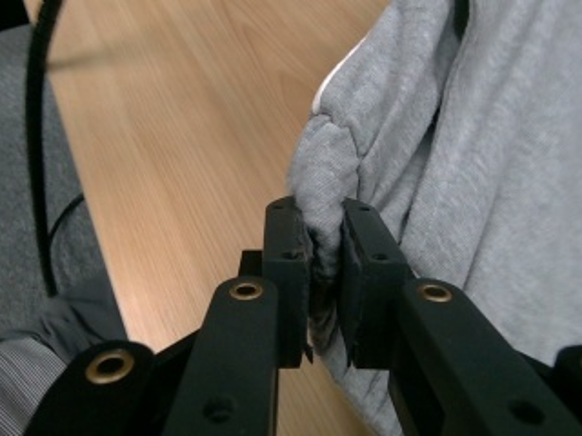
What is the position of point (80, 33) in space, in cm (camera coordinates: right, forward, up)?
(-14.9, 27.5, 13.1)

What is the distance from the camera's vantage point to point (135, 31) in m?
0.280

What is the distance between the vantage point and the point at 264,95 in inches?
9.96

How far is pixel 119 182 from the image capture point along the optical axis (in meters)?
0.210

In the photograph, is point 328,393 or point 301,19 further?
point 301,19

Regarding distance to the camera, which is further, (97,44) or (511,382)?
(97,44)

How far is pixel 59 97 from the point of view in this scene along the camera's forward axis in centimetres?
24.1

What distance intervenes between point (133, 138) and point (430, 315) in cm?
20.7

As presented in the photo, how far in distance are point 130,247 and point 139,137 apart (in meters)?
0.073

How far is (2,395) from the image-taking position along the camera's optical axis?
0.753 feet

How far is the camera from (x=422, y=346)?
6.4 centimetres

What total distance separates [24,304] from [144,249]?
801 mm

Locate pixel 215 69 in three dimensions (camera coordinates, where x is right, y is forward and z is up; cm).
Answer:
(-5.1, 26.3, 9.9)

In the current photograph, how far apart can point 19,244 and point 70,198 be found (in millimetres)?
146

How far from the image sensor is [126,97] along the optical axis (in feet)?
0.802

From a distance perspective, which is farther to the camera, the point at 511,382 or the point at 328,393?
the point at 328,393

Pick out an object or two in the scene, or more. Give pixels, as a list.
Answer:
- bunched hem [337,155]

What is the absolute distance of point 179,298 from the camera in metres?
0.179
